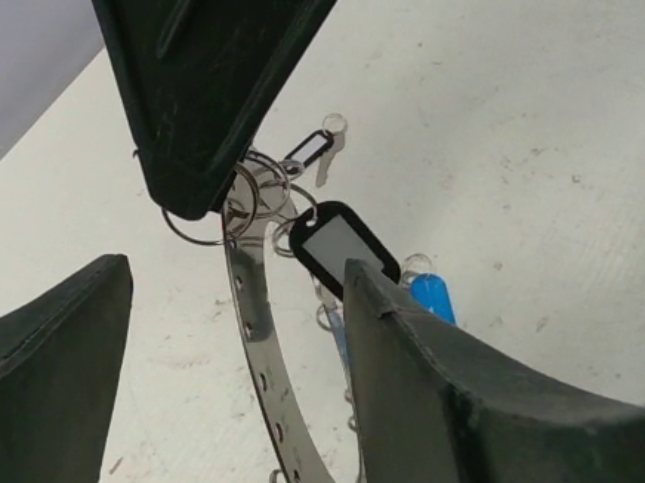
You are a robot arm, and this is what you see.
Where does the silver key at 336,123 sit laterally compared with the fingertips? Answer in a sentence.
I need to move sideways to line up with the silver key at 336,123, and the move is 66 millimeters right.

The black-tagged key at 332,237 sits on which side of the fingers, left or right? Answer in a sentence.
Measured against the claw, the black-tagged key at 332,237 lies right.

remaining TCP advance to the silver key at 336,123? Answer in a sentence.
Along the tool axis, the silver key at 336,123 sits beyond the tool tip by 292 millimeters.

How deep is the black-tagged key at 332,237 relative to the fingertips, in the gripper's pointing direction? Answer in a sentence.
Measured along the approach axis, the fingertips are short of the black-tagged key at 332,237 by 30 millimeters.

